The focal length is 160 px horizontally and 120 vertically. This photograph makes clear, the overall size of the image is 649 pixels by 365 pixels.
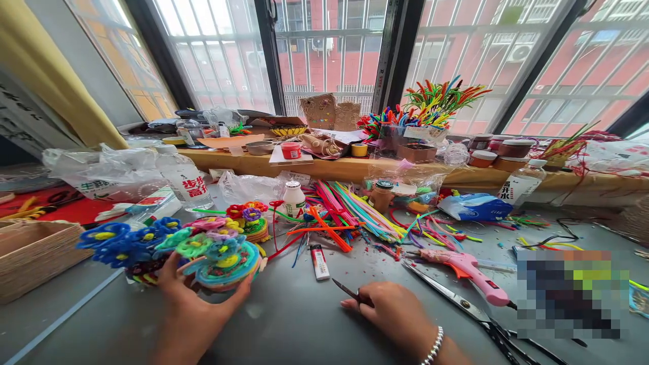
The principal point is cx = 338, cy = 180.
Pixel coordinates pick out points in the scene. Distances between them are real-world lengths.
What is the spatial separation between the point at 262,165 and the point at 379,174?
43.6cm

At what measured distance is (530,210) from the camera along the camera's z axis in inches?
21.31

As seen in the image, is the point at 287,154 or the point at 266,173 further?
the point at 266,173

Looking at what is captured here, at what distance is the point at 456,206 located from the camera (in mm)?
425

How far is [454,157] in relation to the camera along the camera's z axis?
50.8cm

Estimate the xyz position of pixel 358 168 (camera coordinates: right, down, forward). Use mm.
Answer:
(65, -50, 520)

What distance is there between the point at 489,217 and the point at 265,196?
1.970 ft

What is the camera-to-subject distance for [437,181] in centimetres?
46.3

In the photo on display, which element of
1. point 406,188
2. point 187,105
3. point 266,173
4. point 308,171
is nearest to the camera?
point 406,188

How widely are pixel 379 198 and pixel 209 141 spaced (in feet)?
2.288

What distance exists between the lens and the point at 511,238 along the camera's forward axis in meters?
0.402

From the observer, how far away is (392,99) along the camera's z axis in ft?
3.019

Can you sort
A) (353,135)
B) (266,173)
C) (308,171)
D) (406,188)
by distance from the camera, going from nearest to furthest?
(406,188), (308,171), (266,173), (353,135)

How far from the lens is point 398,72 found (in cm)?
86.3

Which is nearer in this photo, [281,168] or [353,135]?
[281,168]

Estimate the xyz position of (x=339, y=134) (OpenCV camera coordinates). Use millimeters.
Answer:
(6, -331, 878)

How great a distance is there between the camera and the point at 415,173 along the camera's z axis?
1.638 feet

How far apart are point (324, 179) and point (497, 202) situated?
0.508 meters

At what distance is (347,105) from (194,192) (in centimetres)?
100.0

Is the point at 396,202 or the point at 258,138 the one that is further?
the point at 258,138

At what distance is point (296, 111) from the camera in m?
1.088

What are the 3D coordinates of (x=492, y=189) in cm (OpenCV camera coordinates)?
(50.3, 3.9, 52.5)

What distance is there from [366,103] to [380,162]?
74.5 cm
